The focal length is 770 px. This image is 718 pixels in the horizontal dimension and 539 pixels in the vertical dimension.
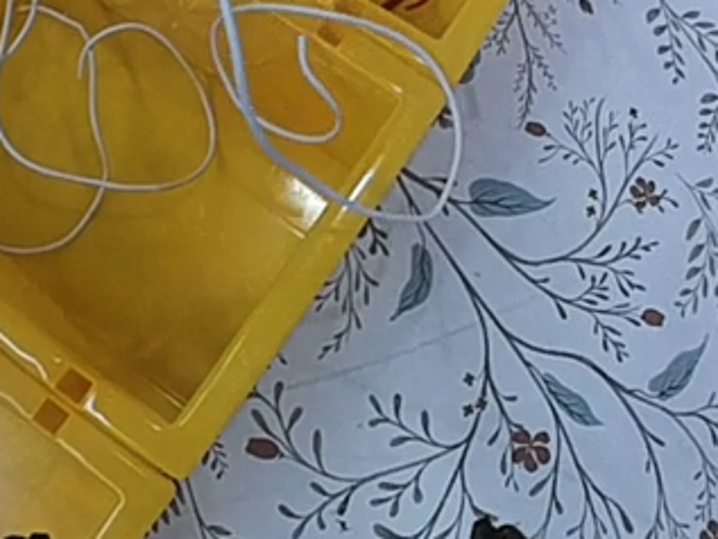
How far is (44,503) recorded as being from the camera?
0.238m

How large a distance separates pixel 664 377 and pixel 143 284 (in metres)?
0.195

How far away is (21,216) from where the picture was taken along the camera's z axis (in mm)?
250

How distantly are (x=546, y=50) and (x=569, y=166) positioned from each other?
0.047 meters

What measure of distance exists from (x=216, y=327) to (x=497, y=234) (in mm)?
105

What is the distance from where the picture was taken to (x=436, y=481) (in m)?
0.262

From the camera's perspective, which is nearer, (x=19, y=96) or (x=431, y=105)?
(x=431, y=105)

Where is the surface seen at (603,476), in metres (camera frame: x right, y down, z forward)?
(0.091, 0.077, 0.271)

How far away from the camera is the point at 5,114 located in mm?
253

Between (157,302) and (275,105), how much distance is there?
0.077 meters

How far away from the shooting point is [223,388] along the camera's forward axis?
0.181 metres

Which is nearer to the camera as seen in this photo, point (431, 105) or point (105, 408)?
point (105, 408)

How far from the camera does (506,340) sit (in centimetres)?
27.3

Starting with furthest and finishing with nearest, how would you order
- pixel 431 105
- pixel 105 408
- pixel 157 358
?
pixel 157 358 → pixel 431 105 → pixel 105 408

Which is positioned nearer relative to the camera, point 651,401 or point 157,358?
point 157,358

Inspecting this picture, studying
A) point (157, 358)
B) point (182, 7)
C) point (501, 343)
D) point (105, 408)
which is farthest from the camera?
point (501, 343)

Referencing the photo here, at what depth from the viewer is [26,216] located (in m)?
0.250

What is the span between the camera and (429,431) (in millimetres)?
264

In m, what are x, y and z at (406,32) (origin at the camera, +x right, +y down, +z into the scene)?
(0.013, -0.062, 0.198)

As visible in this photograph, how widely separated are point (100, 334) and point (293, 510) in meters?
0.088

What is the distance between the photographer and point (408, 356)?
0.267 meters

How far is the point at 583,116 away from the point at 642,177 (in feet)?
0.110

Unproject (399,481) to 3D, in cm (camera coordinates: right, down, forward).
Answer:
(1.5, 7.3, 26.1)
